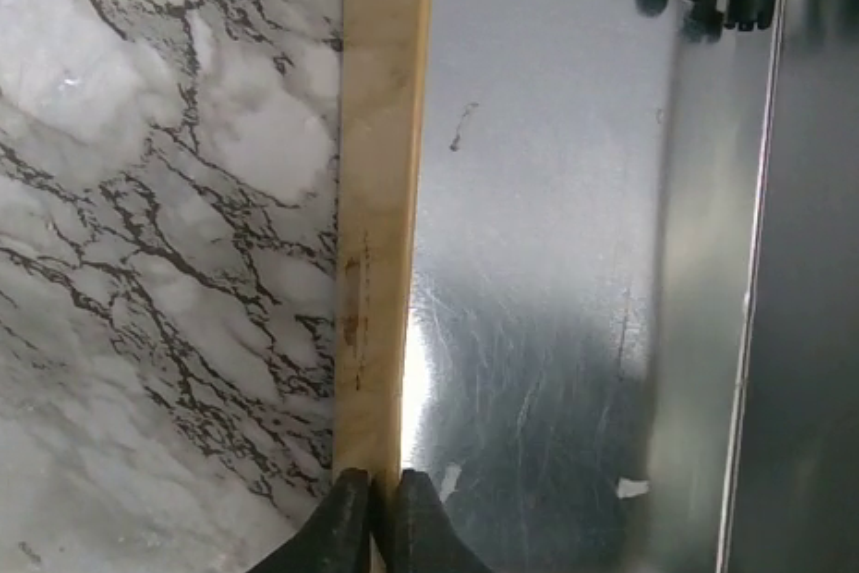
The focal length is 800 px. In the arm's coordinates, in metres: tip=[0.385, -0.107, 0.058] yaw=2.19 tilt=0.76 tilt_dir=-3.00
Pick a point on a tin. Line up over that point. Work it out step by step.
Tin: pixel (556, 304)
Going straight down, the gripper lands at: (321, 430)
Gap right in the image ≈ 0.058 m
Gap up in the image ≈ 0.028 m
Image right, in the arm's axes = (cos(yaw), sin(yaw)) = (cos(2.19), sin(2.19)) = (-0.580, 0.814)
Image up, in the arm's axes = (-sin(yaw), cos(yaw)) = (-0.814, -0.580)
Move = gap right × image right + gap up × image up = 0.058 × (-0.580, 0.814) + 0.028 × (-0.814, -0.580) = (-0.056, 0.031) m
New position = tip + move = (0.385, -0.107) + (-0.056, 0.031) = (0.329, -0.076) m
Length of the move = √((-0.056)² + 0.031²) = 0.064 m
Lined up before the move (within 0.02 m)? 0.064 ≥ 0.02, so no
